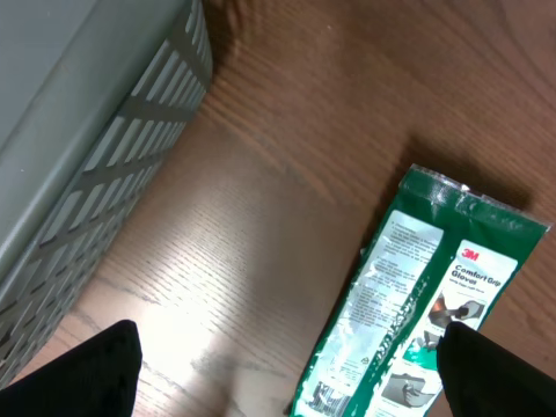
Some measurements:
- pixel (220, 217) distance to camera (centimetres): 37.6
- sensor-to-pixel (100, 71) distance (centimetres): 13.9
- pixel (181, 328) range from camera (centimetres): 39.3
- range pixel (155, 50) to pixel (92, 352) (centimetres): 11.8
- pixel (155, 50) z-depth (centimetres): 15.1
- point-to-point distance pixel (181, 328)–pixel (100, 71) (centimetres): 31.0
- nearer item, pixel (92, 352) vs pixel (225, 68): pixel (92, 352)
